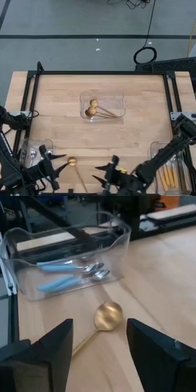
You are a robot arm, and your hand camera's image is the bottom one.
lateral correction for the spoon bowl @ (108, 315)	right
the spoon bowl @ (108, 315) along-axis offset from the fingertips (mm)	163
